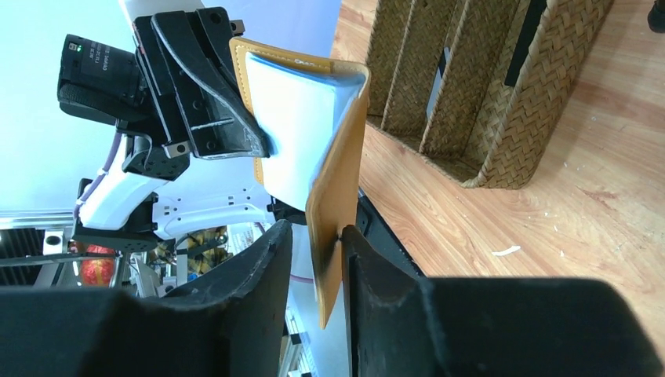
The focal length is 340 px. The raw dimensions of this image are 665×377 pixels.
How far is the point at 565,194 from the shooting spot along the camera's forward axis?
0.279 metres

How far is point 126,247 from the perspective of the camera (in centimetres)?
53.3

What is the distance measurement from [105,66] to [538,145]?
1.206 feet

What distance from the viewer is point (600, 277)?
0.836ft

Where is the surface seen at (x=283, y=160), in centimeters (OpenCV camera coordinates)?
(-2.7, -1.5, 20.0)

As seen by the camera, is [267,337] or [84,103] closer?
[267,337]

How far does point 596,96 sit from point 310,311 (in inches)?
28.74

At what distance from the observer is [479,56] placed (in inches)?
12.82

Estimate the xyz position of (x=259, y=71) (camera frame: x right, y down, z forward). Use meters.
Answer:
(-0.035, -0.058, 0.170)

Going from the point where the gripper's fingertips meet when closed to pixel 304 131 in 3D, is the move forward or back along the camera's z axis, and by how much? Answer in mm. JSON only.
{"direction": "forward", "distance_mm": 27}

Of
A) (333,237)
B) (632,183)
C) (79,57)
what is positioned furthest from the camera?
(79,57)

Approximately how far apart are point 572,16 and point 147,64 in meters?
0.303

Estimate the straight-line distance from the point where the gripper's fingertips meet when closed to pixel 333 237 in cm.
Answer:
1.3

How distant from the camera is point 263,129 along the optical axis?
19.5cm

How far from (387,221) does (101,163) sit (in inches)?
26.11

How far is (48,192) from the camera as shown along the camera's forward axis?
30.00 inches

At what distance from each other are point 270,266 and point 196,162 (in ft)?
2.659

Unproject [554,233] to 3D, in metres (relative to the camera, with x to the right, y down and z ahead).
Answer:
(0.194, 0.040, 0.286)

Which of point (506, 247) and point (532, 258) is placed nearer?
point (532, 258)

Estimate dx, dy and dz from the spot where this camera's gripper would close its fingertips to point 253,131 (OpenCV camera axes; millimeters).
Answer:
(-38, -50, 46)

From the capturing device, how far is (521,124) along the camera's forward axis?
268 mm

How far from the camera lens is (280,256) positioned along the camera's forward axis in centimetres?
11.7

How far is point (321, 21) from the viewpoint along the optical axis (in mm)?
740

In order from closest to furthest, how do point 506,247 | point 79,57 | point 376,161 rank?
point 79,57, point 506,247, point 376,161

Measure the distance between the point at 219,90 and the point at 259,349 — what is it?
0.553 feet

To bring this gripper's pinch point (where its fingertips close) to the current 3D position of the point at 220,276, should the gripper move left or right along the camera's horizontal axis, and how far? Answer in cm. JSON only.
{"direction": "left", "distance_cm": 2.2}

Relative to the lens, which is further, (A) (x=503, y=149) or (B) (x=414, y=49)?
(B) (x=414, y=49)
